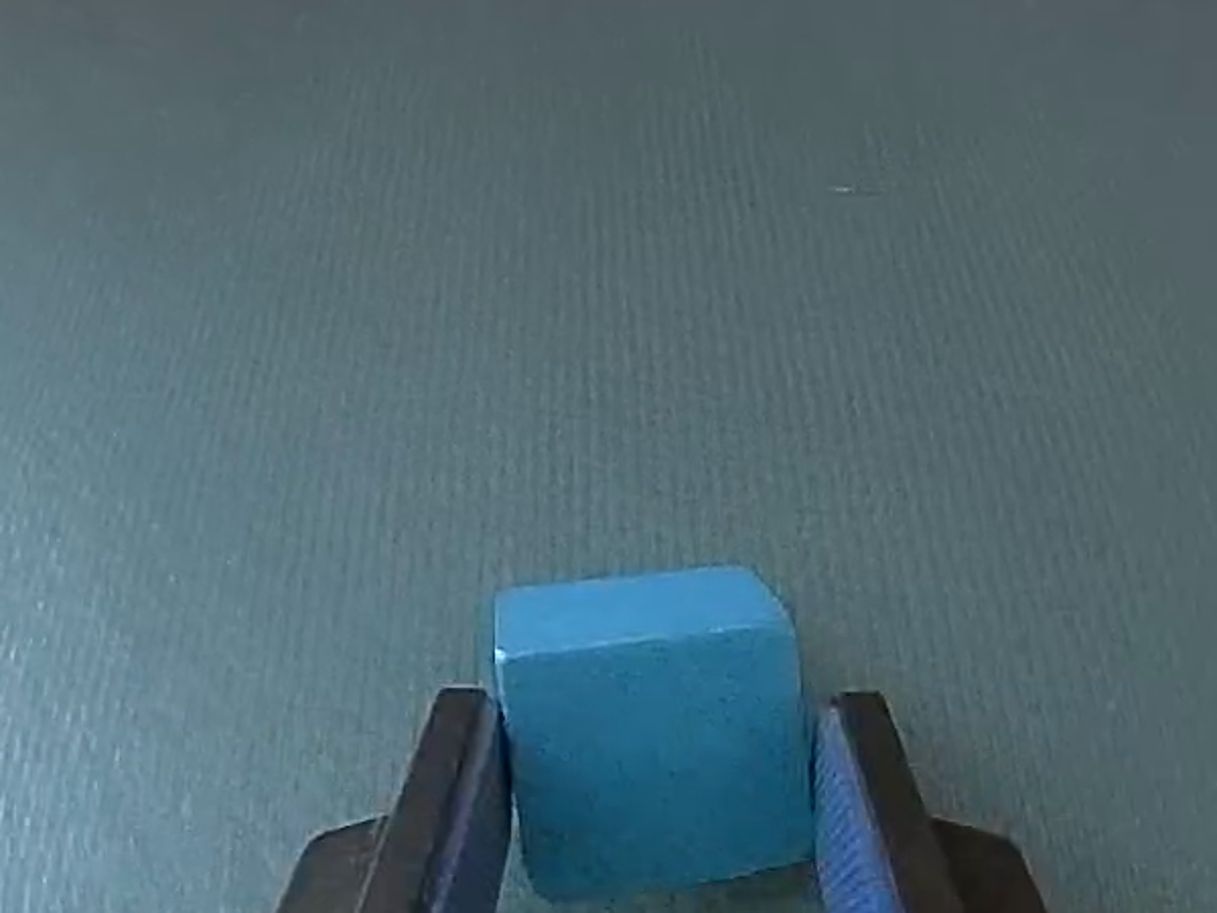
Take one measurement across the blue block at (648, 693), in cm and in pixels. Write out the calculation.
Actual size ≈ 3.3 cm
Opposite edges: (637, 577), (667, 888)
Size in the image = √((667 − 637)² + (888 − 577)²) = 312 px
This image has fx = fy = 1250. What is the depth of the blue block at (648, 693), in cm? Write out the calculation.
Depth = focal length × actual size ÷ size in the image = 1250 × 3.3 ÷ 312 = 13.2 cm
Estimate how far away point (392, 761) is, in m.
0.15
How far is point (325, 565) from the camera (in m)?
0.17
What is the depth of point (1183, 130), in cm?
23.3
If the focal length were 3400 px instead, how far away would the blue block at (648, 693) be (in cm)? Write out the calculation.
Depth = focal length × actual size ÷ size in the image = 3400 × 3.3 ÷ 312 = 36.0 cm
